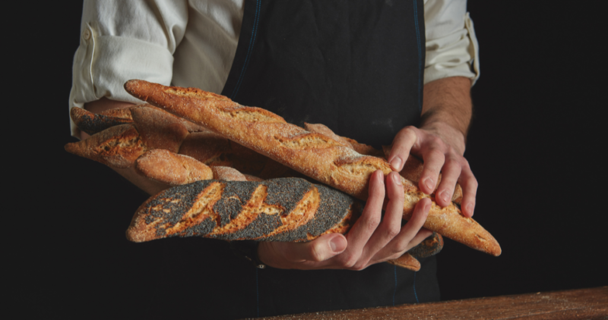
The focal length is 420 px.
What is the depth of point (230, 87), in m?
0.51
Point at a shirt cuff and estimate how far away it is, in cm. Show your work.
Location: (115, 68)
Edge pixels: (72, 80), (170, 52)
Apparent size = √((170 − 72)² + (80 − 52)²) = 102 px
Real size ≈ 11.0 cm
Depth = focal length × real size ÷ apparent size = 420 × 11.0 ÷ 102 = 45.3 cm
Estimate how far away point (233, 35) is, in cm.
49.2
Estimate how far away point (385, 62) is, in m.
0.57
